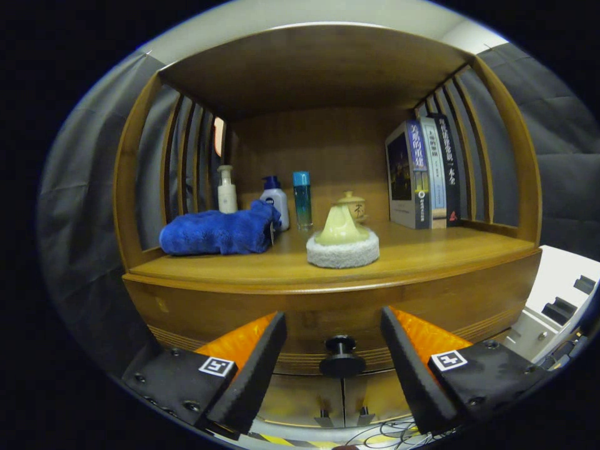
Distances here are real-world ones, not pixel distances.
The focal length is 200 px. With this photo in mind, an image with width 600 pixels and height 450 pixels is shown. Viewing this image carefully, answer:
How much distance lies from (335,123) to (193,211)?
1.451 ft

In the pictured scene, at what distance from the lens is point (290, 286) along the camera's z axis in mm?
165

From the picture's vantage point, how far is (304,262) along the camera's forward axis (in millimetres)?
219

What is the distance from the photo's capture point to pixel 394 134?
39.2cm

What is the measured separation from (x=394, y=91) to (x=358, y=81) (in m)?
0.104

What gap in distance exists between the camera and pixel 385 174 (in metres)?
0.498

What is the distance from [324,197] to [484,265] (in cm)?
43.0

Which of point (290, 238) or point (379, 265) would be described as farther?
point (290, 238)

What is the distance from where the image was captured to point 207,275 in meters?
0.191

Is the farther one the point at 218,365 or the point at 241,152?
the point at 241,152

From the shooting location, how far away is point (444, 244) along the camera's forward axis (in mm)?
218

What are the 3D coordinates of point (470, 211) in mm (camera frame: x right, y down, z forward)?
(317, -34, 285)

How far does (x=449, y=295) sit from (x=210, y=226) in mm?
290

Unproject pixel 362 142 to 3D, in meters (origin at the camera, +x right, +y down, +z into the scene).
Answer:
(0.160, -0.261, 0.495)

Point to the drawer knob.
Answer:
(340, 356)

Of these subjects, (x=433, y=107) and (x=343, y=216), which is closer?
(x=343, y=216)

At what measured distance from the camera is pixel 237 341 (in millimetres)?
100

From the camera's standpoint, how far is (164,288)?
7.14 inches
